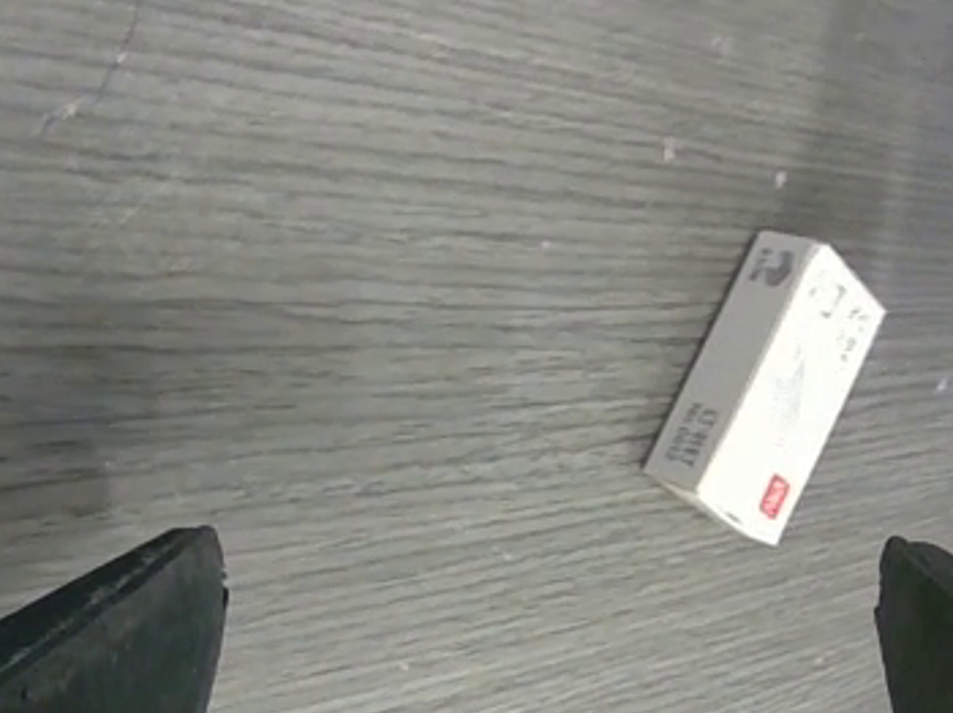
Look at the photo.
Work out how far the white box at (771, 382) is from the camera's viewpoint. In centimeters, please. Roughly 22.5 cm.
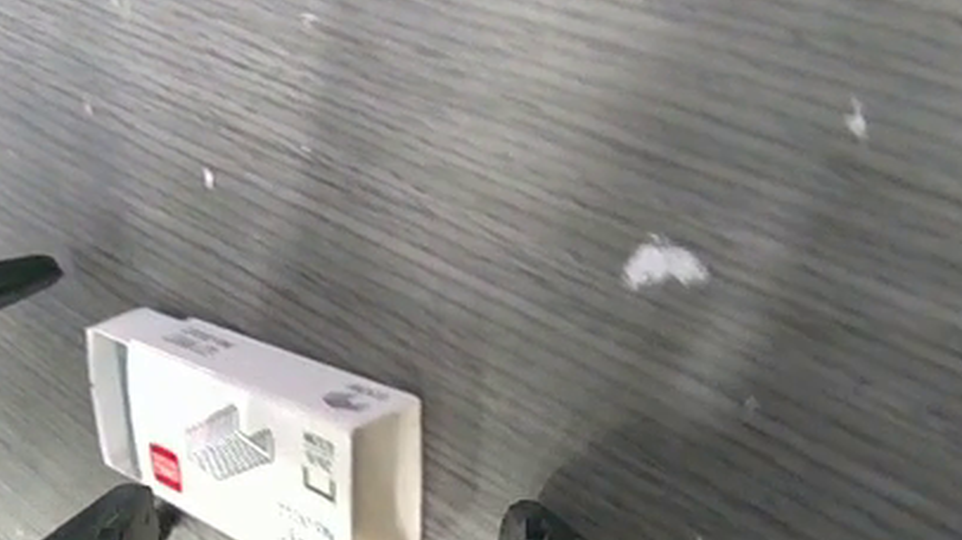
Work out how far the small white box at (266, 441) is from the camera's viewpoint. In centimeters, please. Roughly 16.1 cm.
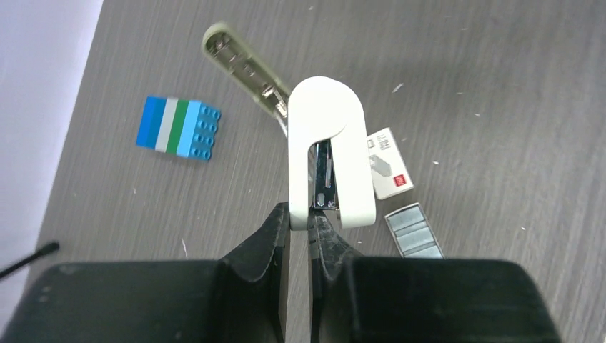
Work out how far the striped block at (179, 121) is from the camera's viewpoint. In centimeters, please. Roughly 35.1 cm.
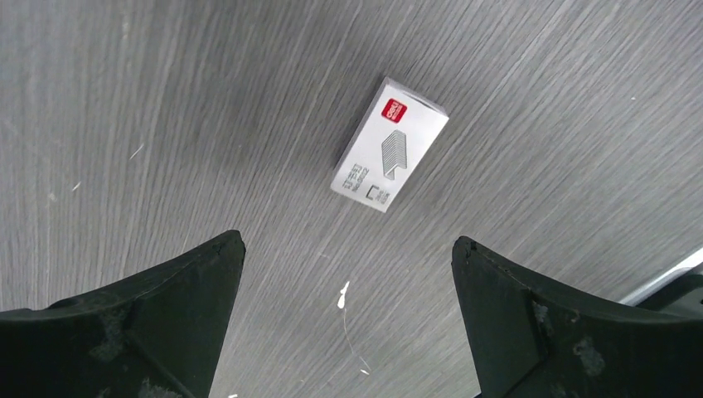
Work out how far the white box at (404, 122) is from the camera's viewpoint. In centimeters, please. Roughly 15.4 cm.
